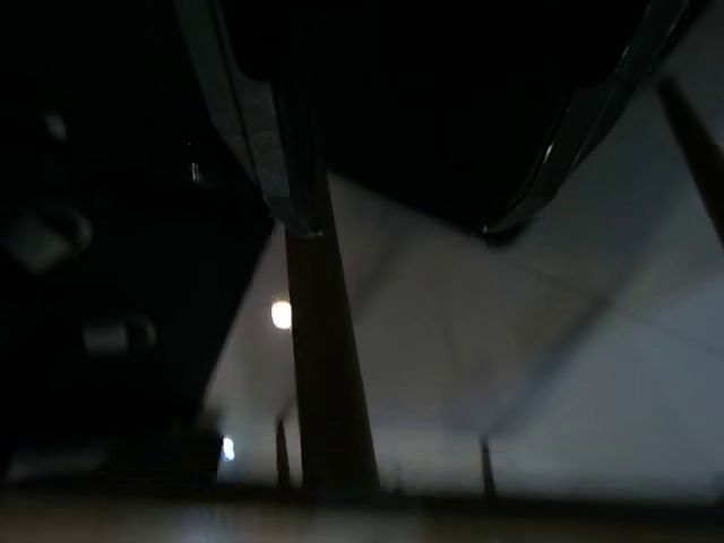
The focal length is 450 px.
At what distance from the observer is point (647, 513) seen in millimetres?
179

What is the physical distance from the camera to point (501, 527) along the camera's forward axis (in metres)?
0.166

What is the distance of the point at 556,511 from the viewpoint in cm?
17.5

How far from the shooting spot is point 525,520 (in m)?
0.170

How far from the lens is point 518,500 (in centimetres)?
17.7

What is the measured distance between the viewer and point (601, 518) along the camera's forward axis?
0.175 meters
